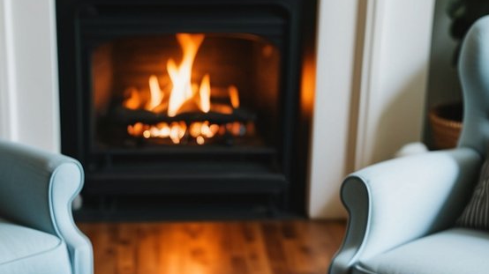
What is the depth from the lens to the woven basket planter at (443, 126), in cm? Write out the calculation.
Edge pixels: (445, 104), (445, 150)
Actual size across the view ≈ 17.7 cm
Size in the image = 150 - 104 = 46 px
Focal length ≈ 910 px
Distance = focal length × actual size / size in the image = 910 × 17.7 / 46 = 350.2 cm
